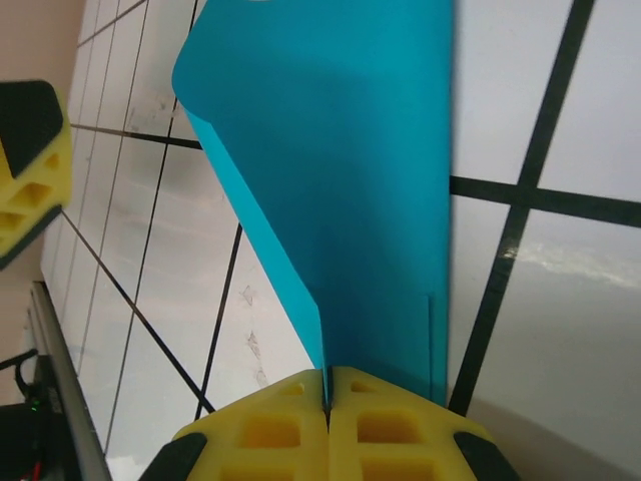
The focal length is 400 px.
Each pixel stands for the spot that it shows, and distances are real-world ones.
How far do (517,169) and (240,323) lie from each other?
4.15 inches

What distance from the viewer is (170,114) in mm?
223

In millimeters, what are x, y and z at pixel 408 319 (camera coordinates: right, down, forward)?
(19, 16, 85)

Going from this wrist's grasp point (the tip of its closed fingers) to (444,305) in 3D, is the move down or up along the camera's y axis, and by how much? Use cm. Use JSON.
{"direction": "up", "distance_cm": 2.2}

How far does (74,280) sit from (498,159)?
40.2 centimetres

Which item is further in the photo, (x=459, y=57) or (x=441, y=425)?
(x=459, y=57)

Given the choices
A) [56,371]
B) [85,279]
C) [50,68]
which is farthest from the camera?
[50,68]

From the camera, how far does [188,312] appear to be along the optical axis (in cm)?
17.8

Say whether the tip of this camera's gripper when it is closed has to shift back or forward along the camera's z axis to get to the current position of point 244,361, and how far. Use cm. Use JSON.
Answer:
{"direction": "forward", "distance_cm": 4.7}

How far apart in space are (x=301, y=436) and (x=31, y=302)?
0.663m

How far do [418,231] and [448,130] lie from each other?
0.076ft

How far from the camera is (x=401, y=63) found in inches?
3.62

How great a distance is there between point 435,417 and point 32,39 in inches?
26.28

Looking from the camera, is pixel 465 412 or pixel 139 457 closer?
pixel 465 412

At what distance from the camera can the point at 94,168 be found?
358 mm

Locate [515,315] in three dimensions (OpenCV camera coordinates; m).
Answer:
(0.037, 0.013, 0.074)

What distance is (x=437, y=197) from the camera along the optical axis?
8.6cm

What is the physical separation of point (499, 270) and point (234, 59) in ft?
0.241

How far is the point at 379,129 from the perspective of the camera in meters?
0.092

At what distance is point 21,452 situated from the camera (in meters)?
0.322

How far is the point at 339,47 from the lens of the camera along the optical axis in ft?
0.309

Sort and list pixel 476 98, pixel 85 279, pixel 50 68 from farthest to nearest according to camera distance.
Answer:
pixel 50 68 > pixel 85 279 > pixel 476 98

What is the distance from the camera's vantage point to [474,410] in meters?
0.078

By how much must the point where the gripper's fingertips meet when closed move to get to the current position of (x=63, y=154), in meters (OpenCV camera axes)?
(-0.077, -0.061, 0.022)

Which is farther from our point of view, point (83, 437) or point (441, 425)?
point (83, 437)

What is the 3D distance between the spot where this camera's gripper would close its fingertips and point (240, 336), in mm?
60

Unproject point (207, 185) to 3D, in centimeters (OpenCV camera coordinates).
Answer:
(-5.1, -2.7, 17.8)
